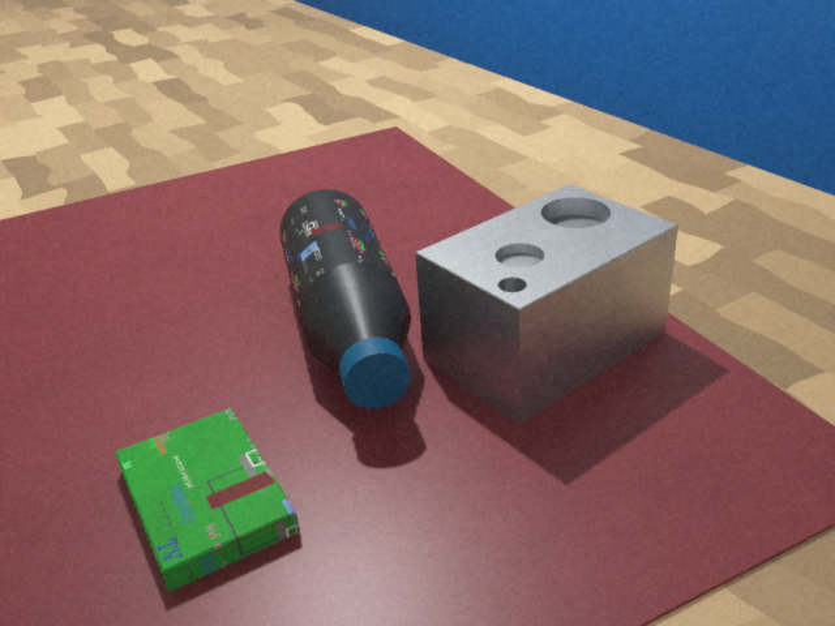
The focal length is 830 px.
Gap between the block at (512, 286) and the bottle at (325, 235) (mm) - 4 millimeters
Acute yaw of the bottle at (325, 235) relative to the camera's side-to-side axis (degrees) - 76 deg
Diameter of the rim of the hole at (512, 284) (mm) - 13 millimeters
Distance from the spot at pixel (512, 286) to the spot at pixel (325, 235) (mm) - 113 millimeters
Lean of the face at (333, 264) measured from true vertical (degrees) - 77 deg
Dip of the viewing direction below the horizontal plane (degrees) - 33 deg
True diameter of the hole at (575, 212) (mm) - 35 millimeters
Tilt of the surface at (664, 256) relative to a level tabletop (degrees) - 90 deg
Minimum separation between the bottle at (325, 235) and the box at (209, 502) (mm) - 45 millimeters
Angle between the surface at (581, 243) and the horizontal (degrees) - 0 deg
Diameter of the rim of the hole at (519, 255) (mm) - 23 millimeters
